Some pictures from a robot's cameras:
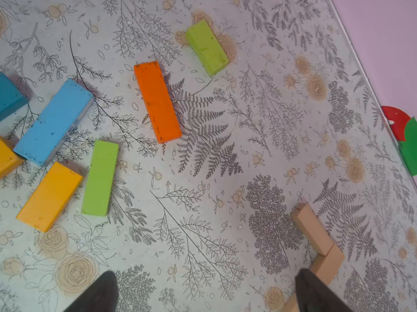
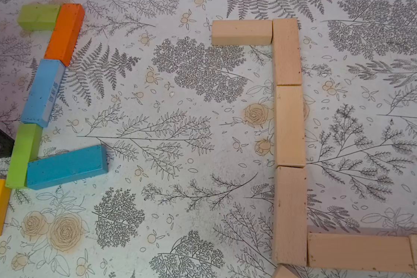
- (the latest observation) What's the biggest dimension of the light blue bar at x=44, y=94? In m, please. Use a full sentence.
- The span of the light blue bar at x=44, y=94 along its longest direction is 0.087m.
